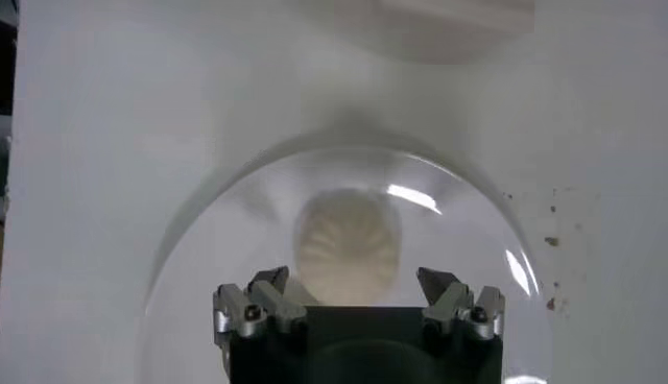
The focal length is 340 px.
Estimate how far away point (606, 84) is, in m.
0.325
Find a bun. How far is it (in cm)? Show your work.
Position in the image: (348, 245)
Opposite edges: (295, 247), (400, 247)
Apparent size = 400 − 295 = 105 px
True size ≈ 7.7 cm
Distance = focal length × true size / apparent size = 340 × 7.7 / 105 = 24.9 cm
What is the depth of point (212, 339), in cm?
25.5
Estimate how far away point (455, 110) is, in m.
0.303
